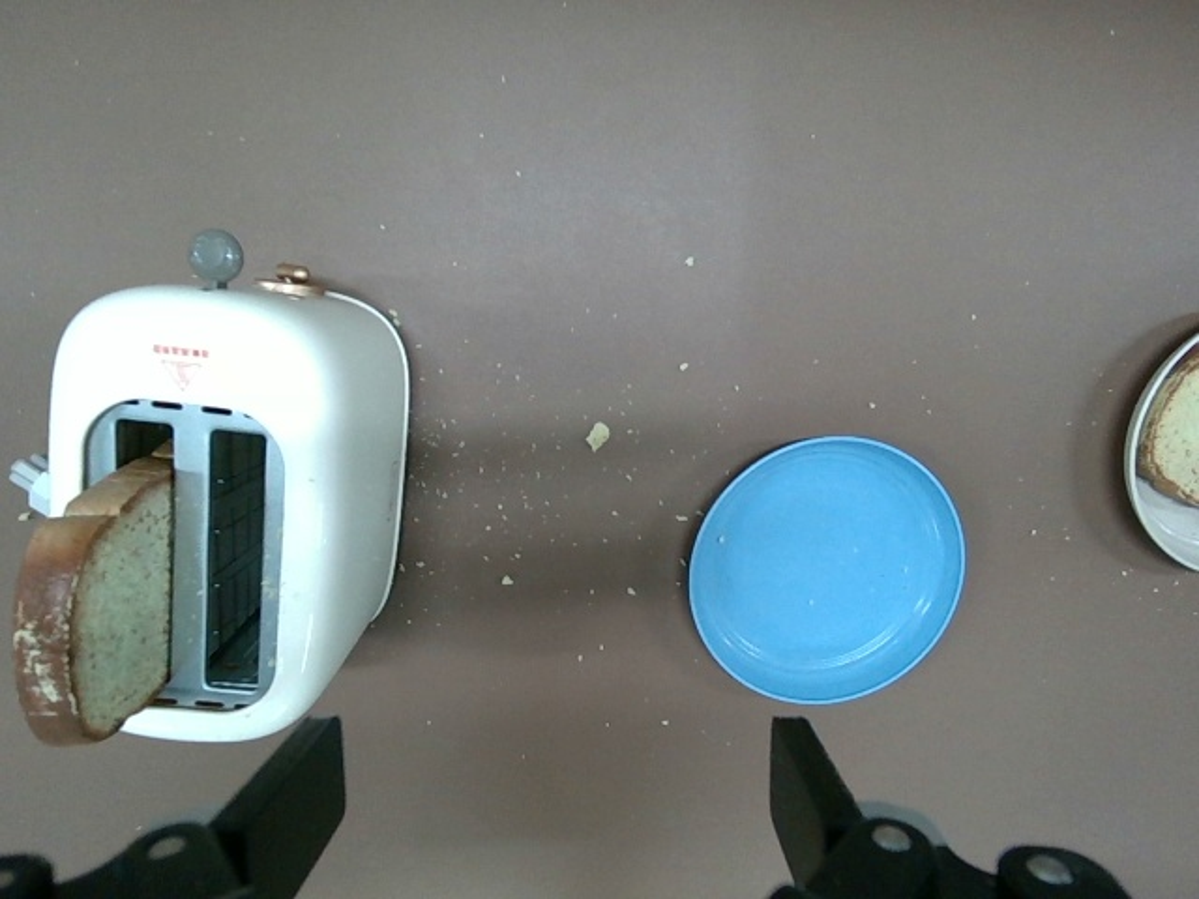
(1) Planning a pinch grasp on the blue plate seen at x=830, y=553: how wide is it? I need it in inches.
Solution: 7.8 in.
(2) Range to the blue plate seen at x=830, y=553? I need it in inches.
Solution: 20.8 in.
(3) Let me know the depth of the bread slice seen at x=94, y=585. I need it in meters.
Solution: 0.279 m.
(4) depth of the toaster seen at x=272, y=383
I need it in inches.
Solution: 12.7 in.
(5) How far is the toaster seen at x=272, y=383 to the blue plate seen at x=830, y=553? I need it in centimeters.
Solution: 38.9 cm.
